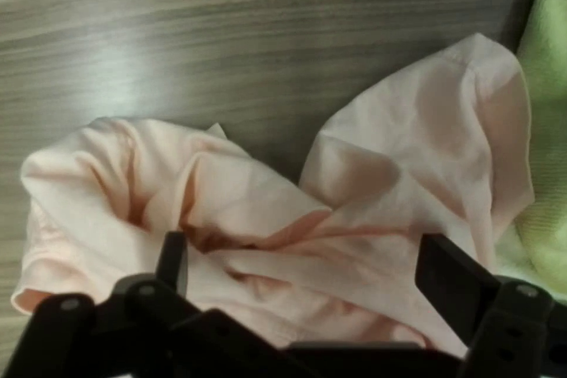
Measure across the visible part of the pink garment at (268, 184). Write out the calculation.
Actual span: about 23.0 cm
Edge pixels: (21, 172), (532, 197)
Span in pixels = sqrt((532 - 21)^2 + (197 - 172)^2) = 512 px
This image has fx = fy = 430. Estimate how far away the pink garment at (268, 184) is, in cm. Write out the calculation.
Depth = focal length * actual span / span in pixels = 430 * 23.0 / 512 = 19.3 cm
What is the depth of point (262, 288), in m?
0.184
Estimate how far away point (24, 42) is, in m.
0.228
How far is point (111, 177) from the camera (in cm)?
20.1
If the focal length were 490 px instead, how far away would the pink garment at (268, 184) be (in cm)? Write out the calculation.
Depth = focal length * actual span / span in pixels = 490 * 23.0 / 512 = 22.0 cm
